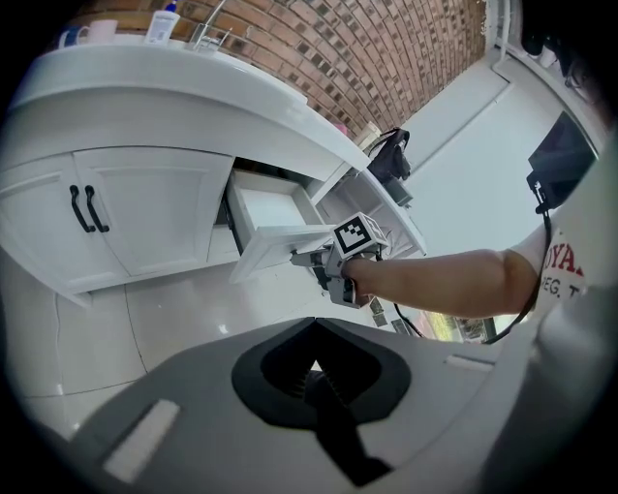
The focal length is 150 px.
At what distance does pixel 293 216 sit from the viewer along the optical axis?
0.495m

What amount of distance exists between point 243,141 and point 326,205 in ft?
2.682

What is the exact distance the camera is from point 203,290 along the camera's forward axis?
629 mm

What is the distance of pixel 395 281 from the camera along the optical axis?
8.16 inches

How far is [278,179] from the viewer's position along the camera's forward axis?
1.460 feet

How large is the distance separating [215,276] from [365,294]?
75.9 centimetres

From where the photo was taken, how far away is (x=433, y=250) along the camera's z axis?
1001mm

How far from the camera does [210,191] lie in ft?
0.932

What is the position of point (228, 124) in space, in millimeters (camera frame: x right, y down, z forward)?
(-137, -206, 183)

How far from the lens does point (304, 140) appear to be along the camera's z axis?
0.289m

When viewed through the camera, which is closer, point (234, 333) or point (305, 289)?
point (234, 333)

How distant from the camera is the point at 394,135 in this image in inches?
26.90

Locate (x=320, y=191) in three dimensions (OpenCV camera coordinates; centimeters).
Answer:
(4.0, -20.1, 50.3)

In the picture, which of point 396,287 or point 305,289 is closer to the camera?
point 396,287

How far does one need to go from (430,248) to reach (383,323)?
2.834 feet

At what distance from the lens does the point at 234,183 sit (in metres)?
0.312

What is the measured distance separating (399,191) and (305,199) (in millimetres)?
608

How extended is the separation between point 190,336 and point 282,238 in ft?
2.193

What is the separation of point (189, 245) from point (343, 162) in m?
0.556

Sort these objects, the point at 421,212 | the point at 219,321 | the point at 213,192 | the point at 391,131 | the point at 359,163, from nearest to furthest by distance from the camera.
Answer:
the point at 213,192, the point at 359,163, the point at 219,321, the point at 391,131, the point at 421,212

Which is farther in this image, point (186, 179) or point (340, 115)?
point (340, 115)

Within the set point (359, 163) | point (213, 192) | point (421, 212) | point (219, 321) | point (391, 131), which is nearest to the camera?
point (213, 192)

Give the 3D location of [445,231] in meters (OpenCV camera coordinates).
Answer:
(1.108, -0.120, 0.926)
